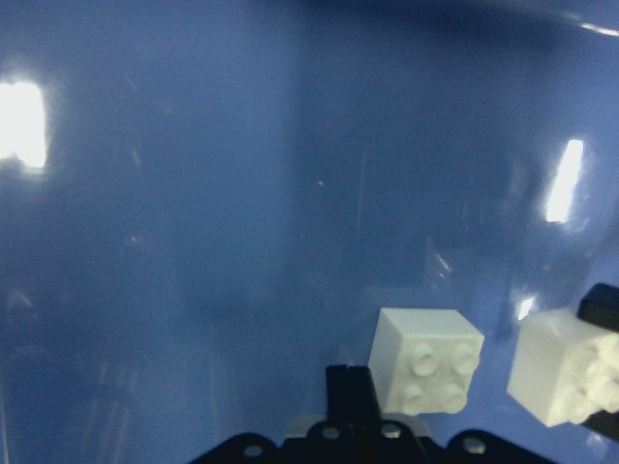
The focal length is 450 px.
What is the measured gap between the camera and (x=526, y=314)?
18.5 centimetres

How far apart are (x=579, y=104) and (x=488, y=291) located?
75 millimetres

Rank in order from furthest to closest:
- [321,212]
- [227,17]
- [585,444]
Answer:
1. [585,444]
2. [321,212]
3. [227,17]

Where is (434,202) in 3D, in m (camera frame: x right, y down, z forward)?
(0.043, -0.011, 0.157)

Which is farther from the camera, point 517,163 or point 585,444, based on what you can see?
point 585,444

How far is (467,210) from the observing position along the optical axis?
16.1 centimetres

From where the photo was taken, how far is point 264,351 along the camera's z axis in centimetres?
15.9

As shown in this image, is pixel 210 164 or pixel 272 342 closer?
pixel 210 164

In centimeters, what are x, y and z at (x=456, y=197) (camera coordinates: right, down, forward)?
(5.1, -1.3, 15.8)

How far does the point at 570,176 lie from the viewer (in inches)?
6.62

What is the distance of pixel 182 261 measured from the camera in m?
0.141

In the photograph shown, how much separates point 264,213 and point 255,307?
1.32 inches

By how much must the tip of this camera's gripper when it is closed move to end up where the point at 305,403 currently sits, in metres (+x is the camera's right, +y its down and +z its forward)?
(-0.015, 0.007, 0.011)

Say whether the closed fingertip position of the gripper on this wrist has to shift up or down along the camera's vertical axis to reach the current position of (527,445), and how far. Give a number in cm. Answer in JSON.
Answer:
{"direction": "down", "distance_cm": 4.3}

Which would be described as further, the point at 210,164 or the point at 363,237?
the point at 363,237

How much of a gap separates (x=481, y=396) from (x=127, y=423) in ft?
0.469

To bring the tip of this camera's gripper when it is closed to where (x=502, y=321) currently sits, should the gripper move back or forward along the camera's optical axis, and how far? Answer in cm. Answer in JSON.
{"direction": "forward", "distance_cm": 2.3}

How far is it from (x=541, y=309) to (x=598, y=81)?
3.55 inches

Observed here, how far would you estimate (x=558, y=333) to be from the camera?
0.148 m

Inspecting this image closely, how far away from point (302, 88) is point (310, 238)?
48mm

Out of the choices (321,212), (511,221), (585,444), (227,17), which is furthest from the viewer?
(585,444)

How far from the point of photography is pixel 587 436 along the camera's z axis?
22.4 centimetres

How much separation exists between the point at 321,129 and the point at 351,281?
55 mm

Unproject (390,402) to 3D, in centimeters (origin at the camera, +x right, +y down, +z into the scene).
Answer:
(2.7, 5.8, 15.5)

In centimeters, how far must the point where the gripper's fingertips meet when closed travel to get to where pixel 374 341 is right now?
2.1

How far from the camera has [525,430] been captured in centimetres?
20.9

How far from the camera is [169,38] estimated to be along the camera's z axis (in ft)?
0.392
